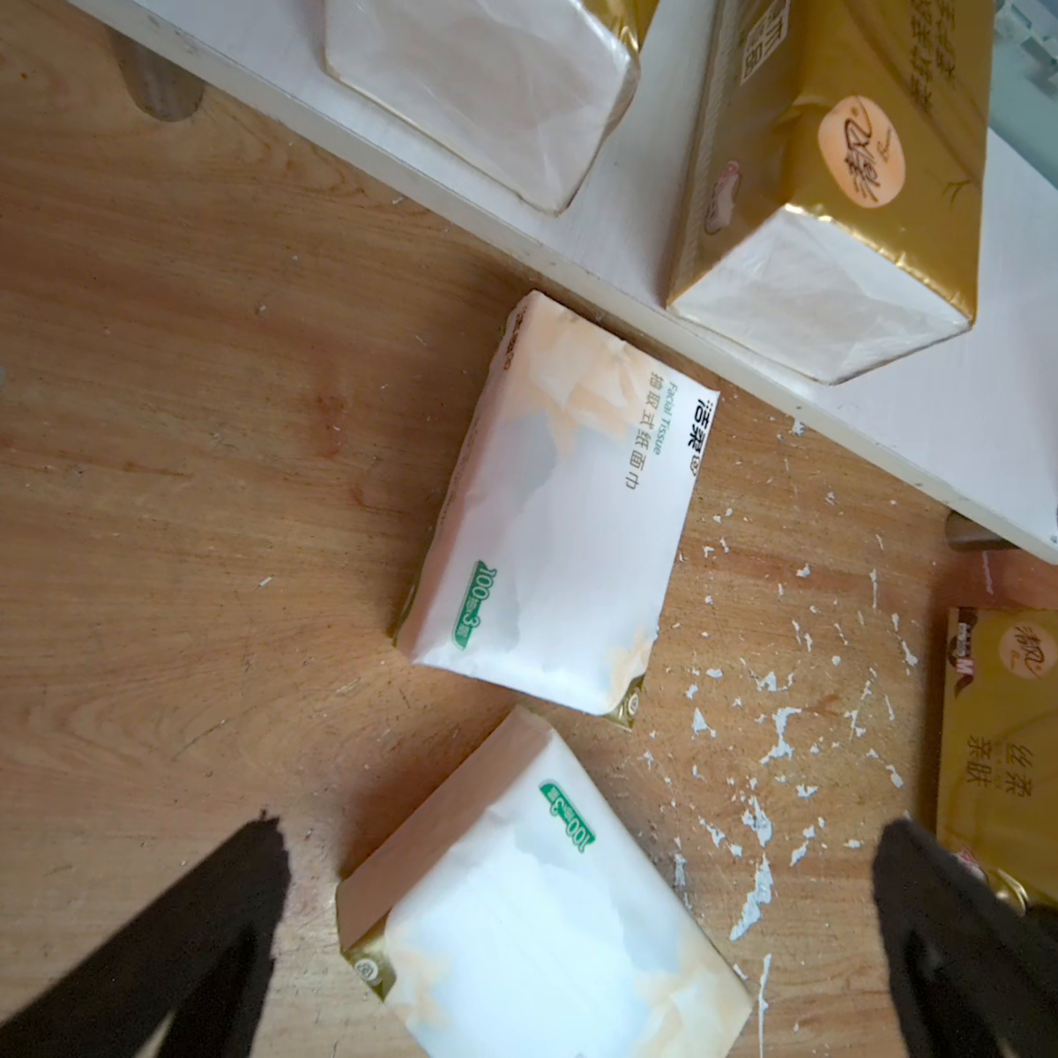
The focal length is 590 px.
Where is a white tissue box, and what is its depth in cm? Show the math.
Location: (540, 589)
Endpoints: (511, 688), (614, 338)
Size in the image = √((614 − 511)² + (688 − 338)²) = 365 px
Actual size ≈ 12.9 cm
Depth = focal length × actual size ÷ size in the image = 590 × 12.9 ÷ 365 = 20.9 cm
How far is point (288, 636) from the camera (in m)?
0.224
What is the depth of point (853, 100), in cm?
17.3
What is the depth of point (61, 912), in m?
0.190
